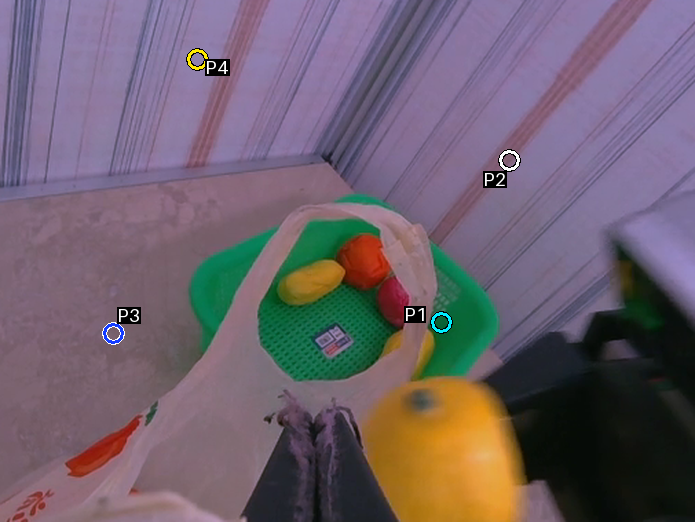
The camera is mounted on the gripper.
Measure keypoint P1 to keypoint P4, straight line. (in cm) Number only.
47.4
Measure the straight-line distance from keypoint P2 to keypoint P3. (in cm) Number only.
60.2
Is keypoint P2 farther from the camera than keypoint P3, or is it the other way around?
keypoint P2
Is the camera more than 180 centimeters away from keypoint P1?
No
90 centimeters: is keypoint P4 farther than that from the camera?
No
